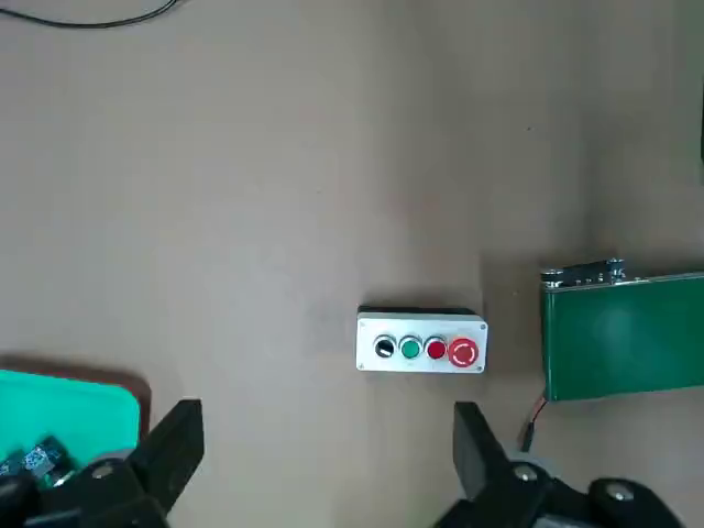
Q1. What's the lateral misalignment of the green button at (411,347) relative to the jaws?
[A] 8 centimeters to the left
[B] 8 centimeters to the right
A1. B

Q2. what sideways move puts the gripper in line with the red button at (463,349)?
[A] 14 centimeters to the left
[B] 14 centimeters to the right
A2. B

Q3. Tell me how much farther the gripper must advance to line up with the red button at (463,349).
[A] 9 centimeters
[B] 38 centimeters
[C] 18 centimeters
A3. B

